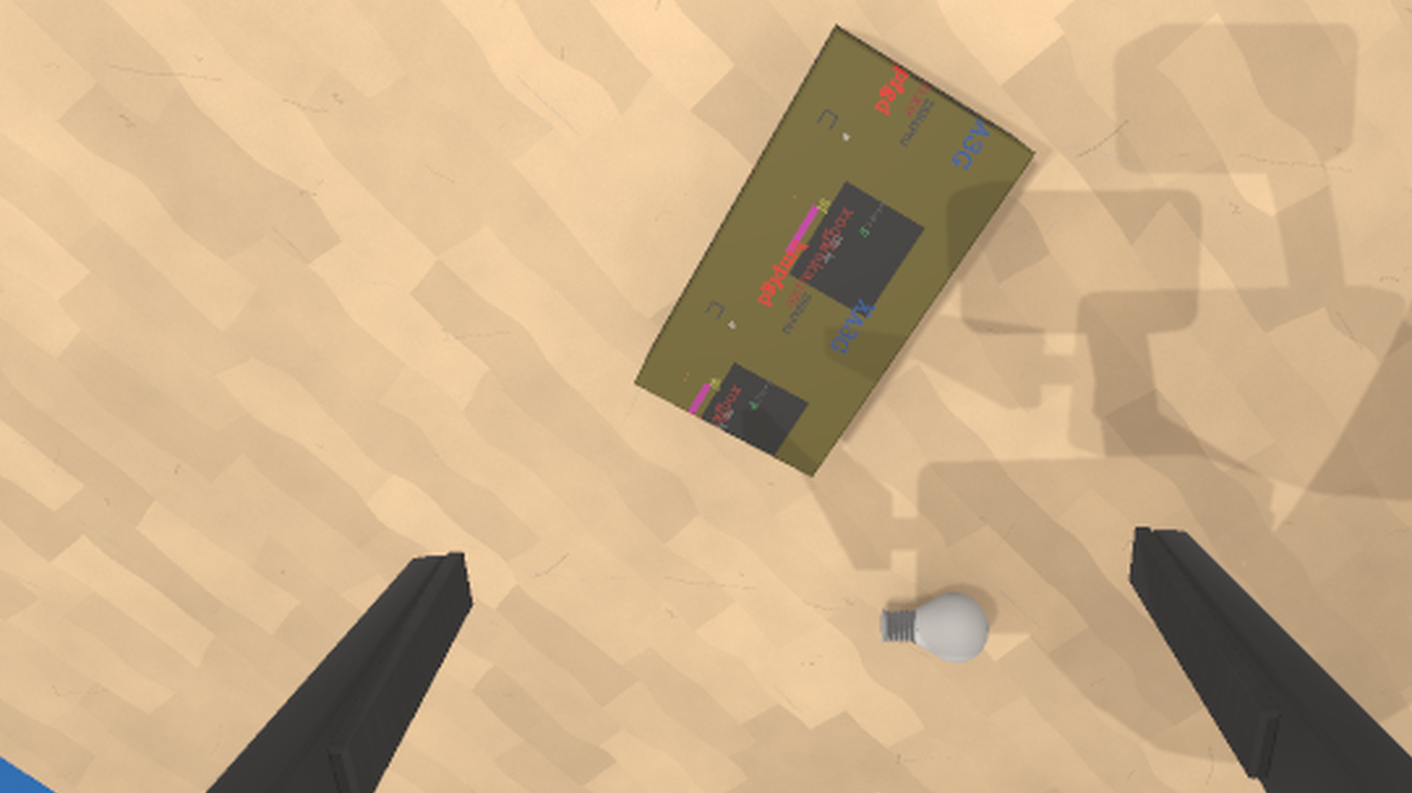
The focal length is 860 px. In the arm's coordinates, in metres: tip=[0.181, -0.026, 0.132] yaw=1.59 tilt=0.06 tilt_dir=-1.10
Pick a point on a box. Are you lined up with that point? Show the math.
Box: pixel (831, 254)
Spot straight below the gripper: (815, 264)
Error right in the image ≈ 0.004 m
Error up in the image ≈ 0.003 m
Image right, in the arm's axes = (cos(yaw), sin(yaw)) = (cos(1.59), sin(1.59)) = (-0.019, 1.000)
Image up, in the arm's axes = (-sin(yaw), cos(yaw)) = (-1.000, -0.019)
Move = error right · image right + error up · image up = 0.004 · (-0.019, 1.000) + 0.003 · (-1.000, -0.019) = (-0.003, 0.004) m
Goal = tip + move = (0.181, -0.026) + (-0.003, 0.004) = (0.178, -0.022) m
Length of the move = √((-0.003)² + 0.004²) = 0.005 m
Lined up (within 0.02 m)? 0.005 < 0.02, so yes
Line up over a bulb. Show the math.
Bulb: pixel (940, 627)
Spot straight below the gripper: (815, 264)
Error right in the image ≈ 0.040 m
Error up in the image ≈ -0.140 m
Image right, in the arm's axes = (cos(yaw), sin(yaw)) = (cos(1.59), sin(1.59)) = (-0.019, 1.000)
Image up, in the arm's axes = (-sin(yaw), cos(yaw)) = (-1.000, -0.019)
Move = error right · image right + error up · image up = 0.040 · (-0.019, 1.000) + (-0.140) · (-1.000, -0.019) = (0.139, 0.043) m
Goal = tip + move = (0.181, -0.026) + (0.139, 0.043) = (0.320, 0.017) m
Length of the move = √(0.139² + 0.043²) = 0.145 m
Lined up before moving (within 0.02 m)? 0.145 ≥ 0.02, so no
